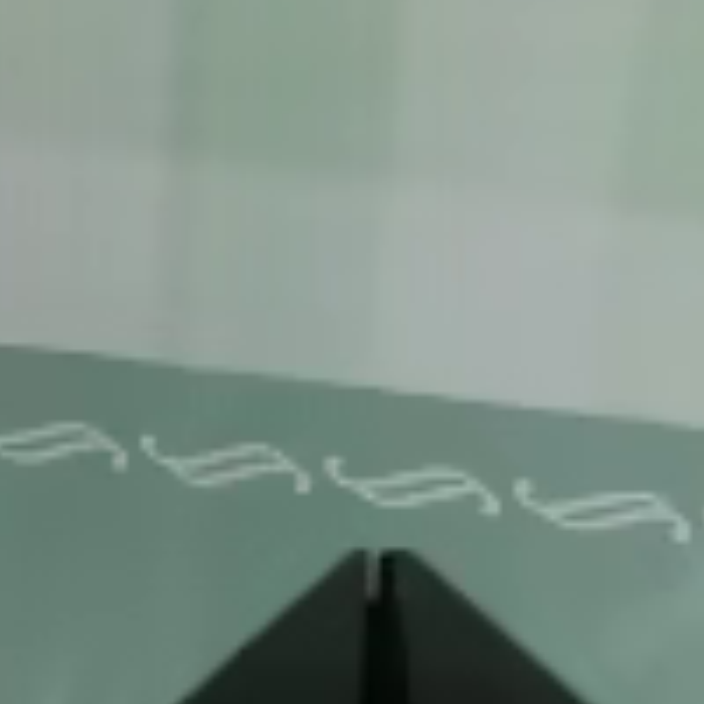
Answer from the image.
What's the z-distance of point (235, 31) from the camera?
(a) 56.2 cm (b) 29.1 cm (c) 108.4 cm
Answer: (b) 29.1 cm
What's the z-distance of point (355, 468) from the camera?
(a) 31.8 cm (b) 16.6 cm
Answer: (a) 31.8 cm
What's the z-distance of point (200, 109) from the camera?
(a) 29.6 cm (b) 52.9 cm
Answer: (a) 29.6 cm
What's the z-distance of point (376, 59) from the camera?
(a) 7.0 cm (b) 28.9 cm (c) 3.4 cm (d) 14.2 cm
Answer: (b) 28.9 cm
